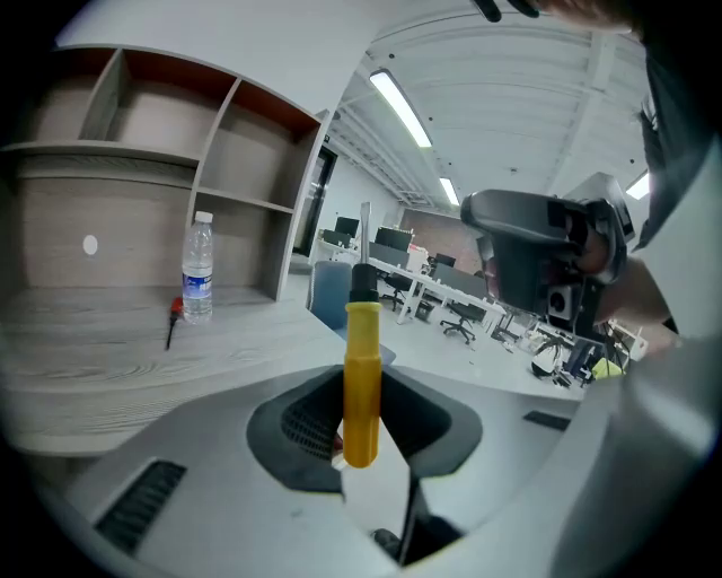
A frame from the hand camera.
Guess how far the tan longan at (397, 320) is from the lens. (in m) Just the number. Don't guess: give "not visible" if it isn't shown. not visible
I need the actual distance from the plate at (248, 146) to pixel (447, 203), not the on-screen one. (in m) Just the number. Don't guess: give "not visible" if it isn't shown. not visible
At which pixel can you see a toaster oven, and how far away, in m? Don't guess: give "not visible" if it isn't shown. not visible
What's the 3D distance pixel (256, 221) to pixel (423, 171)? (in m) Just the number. 3.90
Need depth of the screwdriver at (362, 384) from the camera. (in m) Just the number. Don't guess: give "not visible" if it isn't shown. 0.09
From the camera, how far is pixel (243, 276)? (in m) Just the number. 0.50
